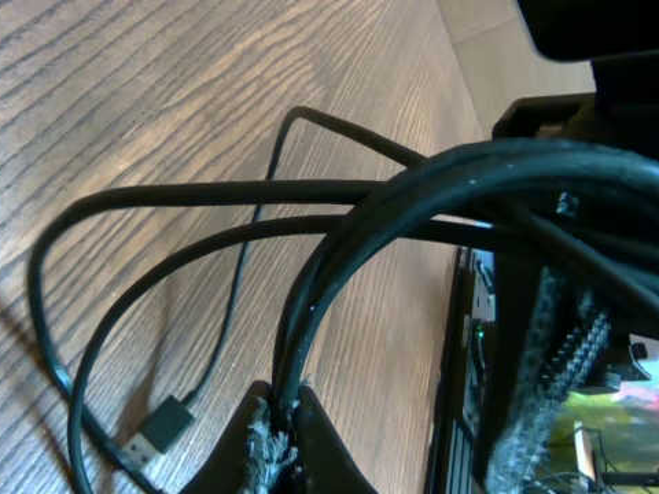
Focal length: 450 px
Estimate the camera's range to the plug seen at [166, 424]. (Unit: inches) approx. 7.1 in
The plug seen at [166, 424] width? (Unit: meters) approx. 0.014 m
